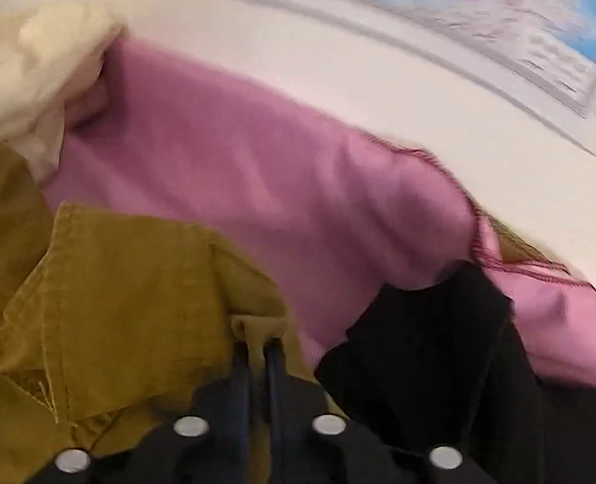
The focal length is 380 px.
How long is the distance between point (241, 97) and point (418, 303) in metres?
0.189

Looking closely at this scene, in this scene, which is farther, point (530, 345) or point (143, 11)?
point (143, 11)

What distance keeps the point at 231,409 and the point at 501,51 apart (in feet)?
0.630

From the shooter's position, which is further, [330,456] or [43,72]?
[43,72]

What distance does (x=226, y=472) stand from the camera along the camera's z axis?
6.3 centimetres

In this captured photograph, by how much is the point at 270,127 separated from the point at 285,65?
0.152 feet

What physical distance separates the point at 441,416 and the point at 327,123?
18.8cm

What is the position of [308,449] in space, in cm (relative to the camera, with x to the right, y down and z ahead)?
(0.3, 4.4, 7.2)

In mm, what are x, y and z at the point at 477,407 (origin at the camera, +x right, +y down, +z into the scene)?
(86, 75, 152)

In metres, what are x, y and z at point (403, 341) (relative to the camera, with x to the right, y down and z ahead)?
(0.062, 0.056, 0.208)

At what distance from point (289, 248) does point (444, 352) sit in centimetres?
13.4

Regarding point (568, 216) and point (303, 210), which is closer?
point (568, 216)

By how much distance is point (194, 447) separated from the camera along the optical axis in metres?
0.066

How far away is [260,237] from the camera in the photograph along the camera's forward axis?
0.283m

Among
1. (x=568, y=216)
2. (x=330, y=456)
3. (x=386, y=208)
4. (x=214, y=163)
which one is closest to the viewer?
(x=330, y=456)

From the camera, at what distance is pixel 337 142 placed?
0.782ft

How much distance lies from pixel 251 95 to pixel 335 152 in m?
0.078

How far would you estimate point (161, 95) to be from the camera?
30.6 centimetres

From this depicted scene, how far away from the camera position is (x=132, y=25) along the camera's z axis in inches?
11.64

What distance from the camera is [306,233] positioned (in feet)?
0.892

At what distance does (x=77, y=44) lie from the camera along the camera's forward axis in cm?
27.2

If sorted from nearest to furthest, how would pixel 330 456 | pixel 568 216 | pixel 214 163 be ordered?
pixel 330 456
pixel 568 216
pixel 214 163

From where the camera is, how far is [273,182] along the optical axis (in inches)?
10.82
